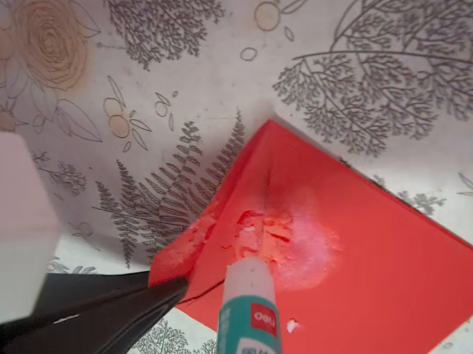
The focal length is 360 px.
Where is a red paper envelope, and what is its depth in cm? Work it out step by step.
Location: (381, 281)
Endpoints: (212, 203), (433, 347)
Apparent span = √((433 - 212)² + (347 - 203)²) = 264 px
True span ≈ 10.4 cm
Distance = focal length · true span / apparent span = 360 · 10.4 / 264 = 14.2 cm
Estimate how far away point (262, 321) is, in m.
0.091
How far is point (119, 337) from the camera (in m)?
0.132
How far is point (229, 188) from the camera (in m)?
0.136
